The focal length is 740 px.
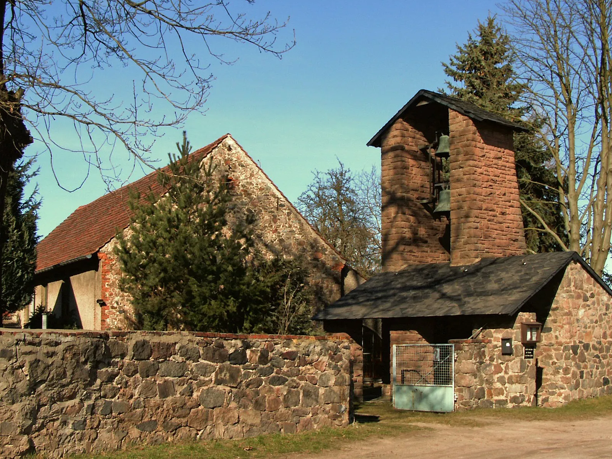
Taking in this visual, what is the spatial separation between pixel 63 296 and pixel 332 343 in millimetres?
12874

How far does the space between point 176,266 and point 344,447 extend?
6350 millimetres

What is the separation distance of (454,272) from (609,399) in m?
4.67

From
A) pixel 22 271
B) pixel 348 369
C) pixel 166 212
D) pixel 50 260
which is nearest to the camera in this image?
pixel 348 369

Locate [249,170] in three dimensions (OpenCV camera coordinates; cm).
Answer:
(-170, -177, 2202)

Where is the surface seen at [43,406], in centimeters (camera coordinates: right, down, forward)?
(-296, 200, 837)

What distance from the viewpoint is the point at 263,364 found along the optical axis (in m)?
10.8

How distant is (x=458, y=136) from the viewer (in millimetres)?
19105

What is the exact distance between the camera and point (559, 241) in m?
26.5

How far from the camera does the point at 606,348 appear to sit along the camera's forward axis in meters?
18.5

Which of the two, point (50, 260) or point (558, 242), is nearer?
point (50, 260)

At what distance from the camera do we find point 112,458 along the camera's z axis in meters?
8.62

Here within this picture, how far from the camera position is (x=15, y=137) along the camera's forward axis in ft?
30.0

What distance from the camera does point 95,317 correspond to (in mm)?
20086

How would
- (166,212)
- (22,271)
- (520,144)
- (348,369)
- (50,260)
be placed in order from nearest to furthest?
1. (348,369)
2. (166,212)
3. (22,271)
4. (50,260)
5. (520,144)

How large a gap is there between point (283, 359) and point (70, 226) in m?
18.5

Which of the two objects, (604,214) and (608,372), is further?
(604,214)

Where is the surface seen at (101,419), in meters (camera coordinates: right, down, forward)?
(-2.45, 2.27, 8.89)

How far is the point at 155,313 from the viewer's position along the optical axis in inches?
624

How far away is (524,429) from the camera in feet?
43.2

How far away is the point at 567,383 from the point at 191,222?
934 cm

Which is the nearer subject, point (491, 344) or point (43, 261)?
point (491, 344)

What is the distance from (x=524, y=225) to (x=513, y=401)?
602 inches
